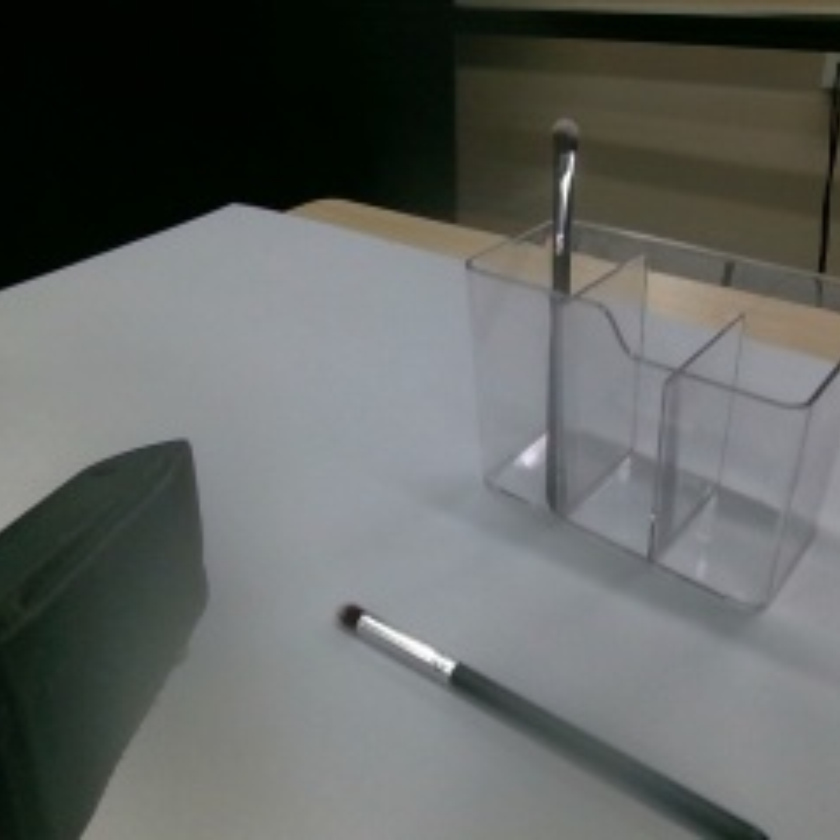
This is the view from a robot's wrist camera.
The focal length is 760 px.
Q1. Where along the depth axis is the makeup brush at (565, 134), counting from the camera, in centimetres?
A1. 30.0

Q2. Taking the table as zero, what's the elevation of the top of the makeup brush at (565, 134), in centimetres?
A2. 13.2

